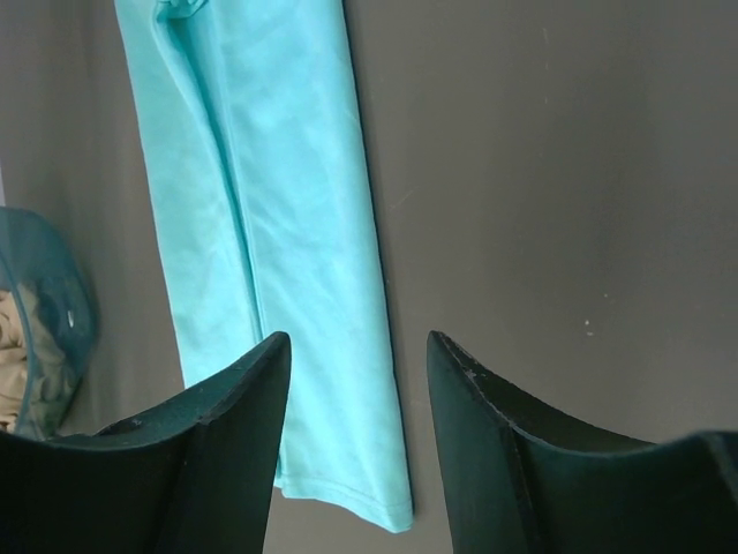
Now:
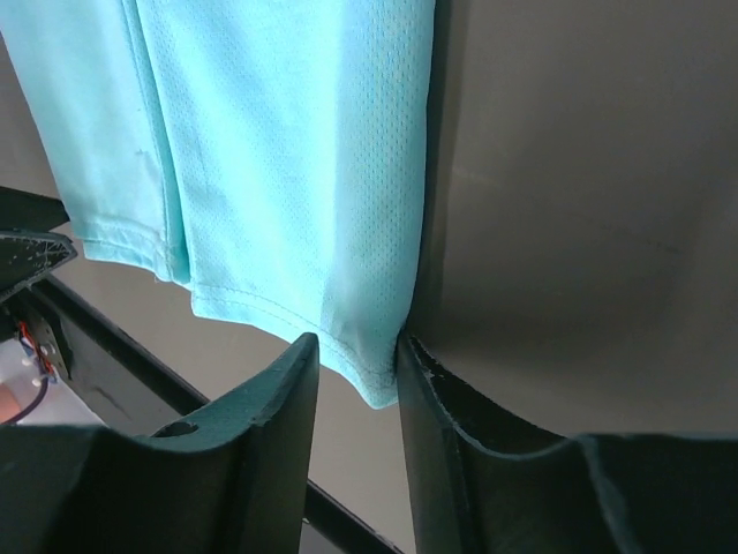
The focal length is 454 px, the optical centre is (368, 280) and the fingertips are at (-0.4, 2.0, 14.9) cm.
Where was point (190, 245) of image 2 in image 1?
[283, 452]
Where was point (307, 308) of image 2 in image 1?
[350, 480]
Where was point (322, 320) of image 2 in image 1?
[359, 485]
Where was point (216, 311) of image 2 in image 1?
[298, 492]
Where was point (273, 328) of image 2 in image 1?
[332, 498]
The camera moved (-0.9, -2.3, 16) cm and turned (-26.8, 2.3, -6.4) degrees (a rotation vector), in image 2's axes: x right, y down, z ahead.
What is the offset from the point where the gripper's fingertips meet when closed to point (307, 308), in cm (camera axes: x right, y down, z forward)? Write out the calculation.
Match in image 1: (350, 480)
Lens distortion: too large to triangulate
Depth ≈ 16.3 cm
Right of the camera = (x - centre x) · depth / focal length = (307 - 368) · 16.3 / 454 = -2.2 cm
Down from the camera = (y - centre y) · depth / focal length = (308 - 280) · 16.3 / 454 = 1.0 cm
Offset = (right, down, depth) - fingertips = (-2.2, 1.0, 16.3) - (-0.4, 2.0, 14.9) = (-1.8, -1.0, 1.4) cm
Would the fingertips close on that exact spot? no
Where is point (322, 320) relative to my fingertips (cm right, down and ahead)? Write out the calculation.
Match in image 1: (359, 485)
Lens distortion: too large to triangulate
Depth ≈ 15.6 cm
Right of the camera = (x - centre x) · depth / focal length = (322 - 368) · 15.6 / 454 = -1.6 cm
Down from the camera = (y - centre y) · depth / focal length = (320 - 280) · 15.6 / 454 = 1.4 cm
Offset = (right, down, depth) - fingertips = (-1.6, 1.4, 15.6) - (-0.4, 2.0, 14.9) = (-1.2, -0.6, 0.7) cm
Would the fingertips close on that exact spot? maybe
